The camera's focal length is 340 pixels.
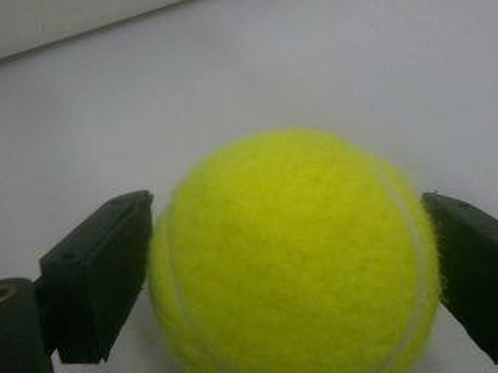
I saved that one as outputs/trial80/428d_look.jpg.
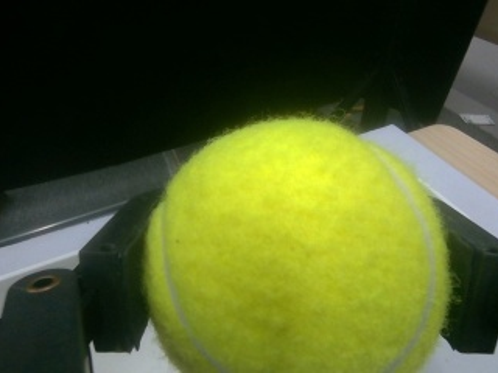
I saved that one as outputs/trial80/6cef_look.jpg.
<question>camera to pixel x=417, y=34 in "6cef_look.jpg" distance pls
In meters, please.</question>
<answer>1.206m.</answer>
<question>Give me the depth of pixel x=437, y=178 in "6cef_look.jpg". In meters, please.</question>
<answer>0.361m.</answer>
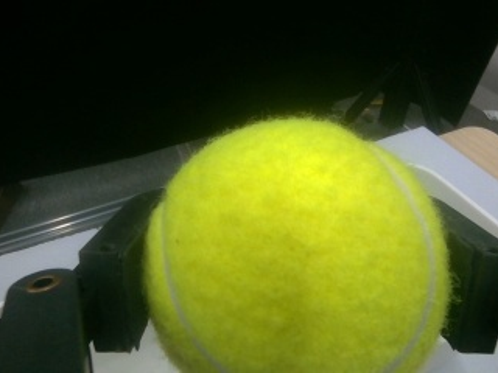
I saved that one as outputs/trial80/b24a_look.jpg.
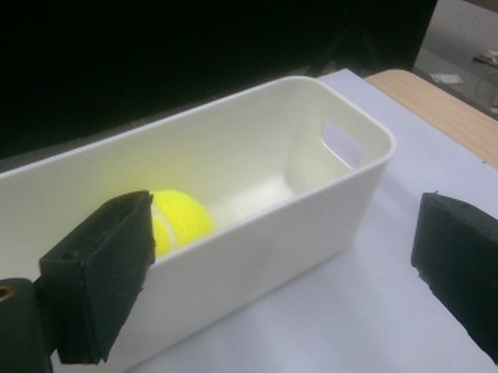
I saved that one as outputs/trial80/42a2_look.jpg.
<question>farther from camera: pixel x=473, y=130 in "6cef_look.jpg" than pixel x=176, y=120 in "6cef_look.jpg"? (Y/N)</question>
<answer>Y.</answer>
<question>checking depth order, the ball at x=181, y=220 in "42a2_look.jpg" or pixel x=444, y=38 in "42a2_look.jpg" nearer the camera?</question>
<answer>The ball at x=181, y=220 in "42a2_look.jpg".</answer>
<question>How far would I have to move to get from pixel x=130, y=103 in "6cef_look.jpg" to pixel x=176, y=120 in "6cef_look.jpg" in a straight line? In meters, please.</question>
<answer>0.161m.</answer>
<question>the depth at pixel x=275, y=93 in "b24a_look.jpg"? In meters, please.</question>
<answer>1.175m.</answer>
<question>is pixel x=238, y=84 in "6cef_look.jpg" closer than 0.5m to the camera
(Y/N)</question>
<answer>N.</answer>
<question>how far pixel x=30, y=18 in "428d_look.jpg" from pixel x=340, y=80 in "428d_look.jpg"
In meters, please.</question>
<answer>0.159m.</answer>
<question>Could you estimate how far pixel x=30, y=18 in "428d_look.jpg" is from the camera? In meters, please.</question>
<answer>0.167m.</answer>
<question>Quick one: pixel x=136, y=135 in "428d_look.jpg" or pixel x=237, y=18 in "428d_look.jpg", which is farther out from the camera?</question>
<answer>Pixel x=237, y=18 in "428d_look.jpg".</answer>
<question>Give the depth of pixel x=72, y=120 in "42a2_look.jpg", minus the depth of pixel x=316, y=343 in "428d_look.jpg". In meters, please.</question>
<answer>1.010m.</answer>
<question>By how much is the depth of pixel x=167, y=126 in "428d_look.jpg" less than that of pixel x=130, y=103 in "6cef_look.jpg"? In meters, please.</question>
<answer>0.847m.</answer>
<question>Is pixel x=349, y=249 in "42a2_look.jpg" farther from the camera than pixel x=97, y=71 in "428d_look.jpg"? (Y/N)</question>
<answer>Y.</answer>
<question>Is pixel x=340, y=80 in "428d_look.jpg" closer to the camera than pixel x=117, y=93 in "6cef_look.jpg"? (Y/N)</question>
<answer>Y.</answer>
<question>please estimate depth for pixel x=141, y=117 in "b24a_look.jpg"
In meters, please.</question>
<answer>1.043m.</answer>
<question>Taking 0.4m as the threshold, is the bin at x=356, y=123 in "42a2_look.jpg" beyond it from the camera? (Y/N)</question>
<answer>N.</answer>
